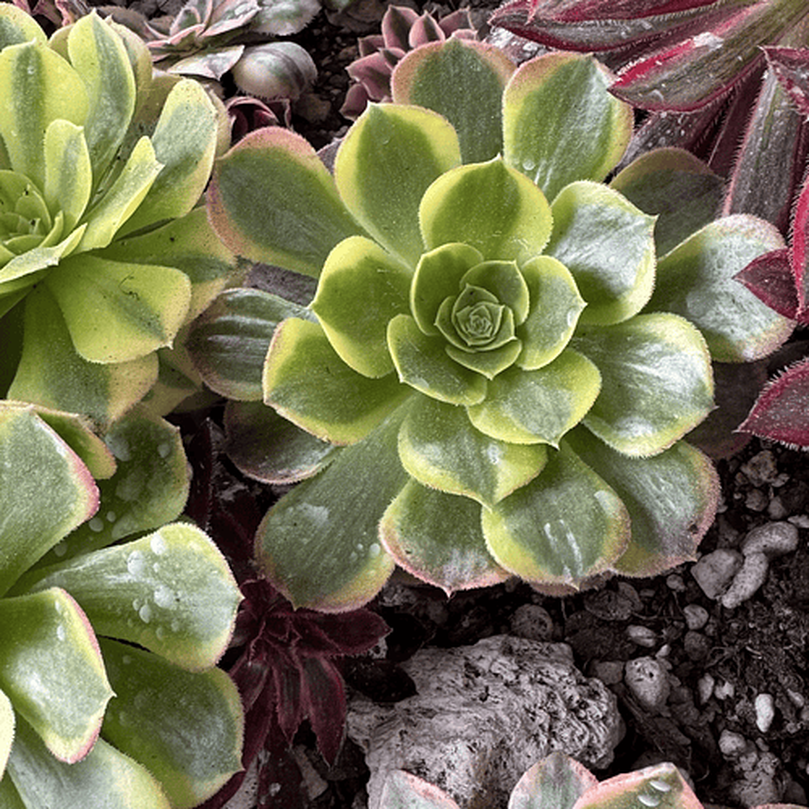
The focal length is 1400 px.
the pebble near 648,683 z distance from camera - 45.0 centimeters
true width of the pebble near 648,683 - 1.3 centimeters
distant one of the rock near 717,571, the large green aeonium rosette near 482,332 - the rock
width across the rock near 717,571 - 1.2 centimeters
grip width for the green leaf with pink edge near 156,594 - 3.3 centimeters
width of the large green aeonium rosette near 482,332 - 14.7 centimeters
